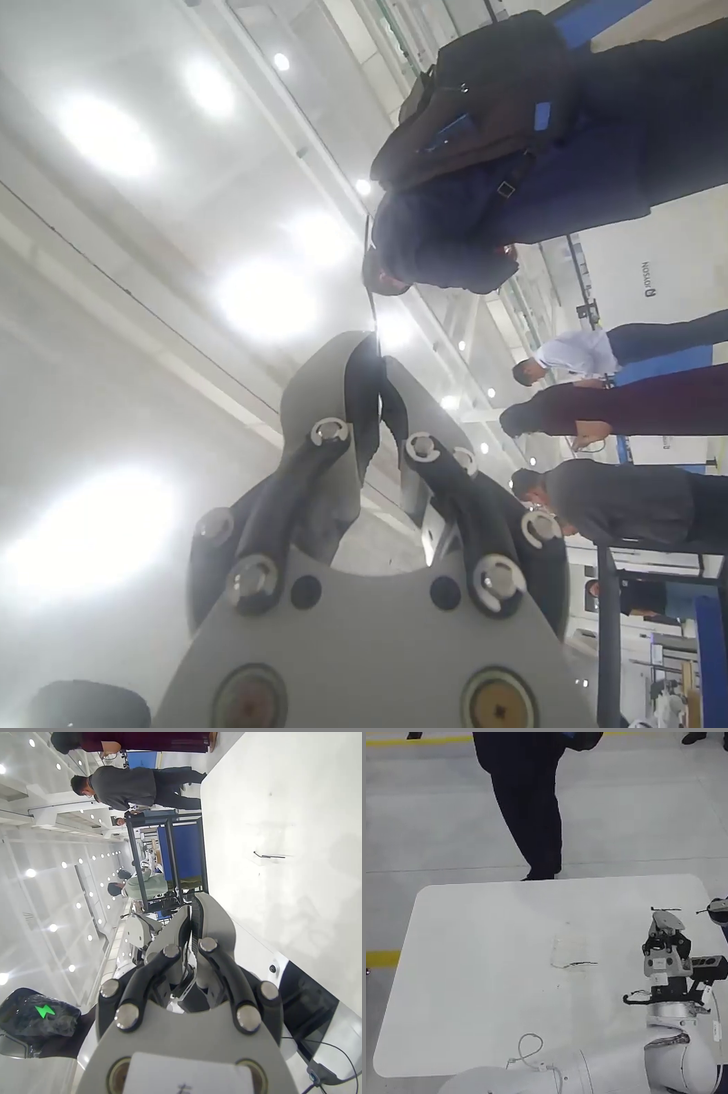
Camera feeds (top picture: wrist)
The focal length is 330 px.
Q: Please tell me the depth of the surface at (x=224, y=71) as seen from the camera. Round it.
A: Roughly 361cm from the viewpoint.
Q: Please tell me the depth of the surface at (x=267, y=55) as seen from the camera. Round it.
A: Roughly 371cm from the viewpoint.
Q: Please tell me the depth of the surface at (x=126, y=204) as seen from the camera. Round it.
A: Roughly 343cm from the viewpoint.
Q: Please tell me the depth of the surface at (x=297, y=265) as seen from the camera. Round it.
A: Roughly 454cm from the viewpoint.
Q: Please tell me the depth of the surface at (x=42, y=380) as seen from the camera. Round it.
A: Roughly 303cm from the viewpoint.
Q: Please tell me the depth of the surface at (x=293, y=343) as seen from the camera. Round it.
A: Roughly 463cm from the viewpoint.
